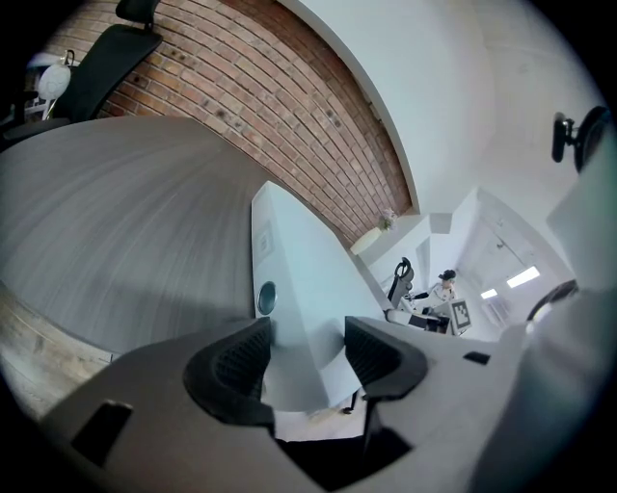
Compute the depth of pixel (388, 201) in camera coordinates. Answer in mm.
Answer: The distance from the camera to pixel (388, 201) is 1165 millimetres.
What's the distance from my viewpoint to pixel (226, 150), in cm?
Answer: Pixel (226, 150) is at a depth of 45.4 centimetres.
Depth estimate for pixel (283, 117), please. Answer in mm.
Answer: Looking through the camera, pixel (283, 117) is about 574 millimetres away.
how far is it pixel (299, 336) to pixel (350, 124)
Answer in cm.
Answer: Pixel (299, 336) and pixel (350, 124) sit about 98.8 centimetres from each other.
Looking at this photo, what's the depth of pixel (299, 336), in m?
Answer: The distance from the camera to pixel (299, 336) is 0.087 metres.
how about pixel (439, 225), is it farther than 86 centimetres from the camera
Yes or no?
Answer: yes
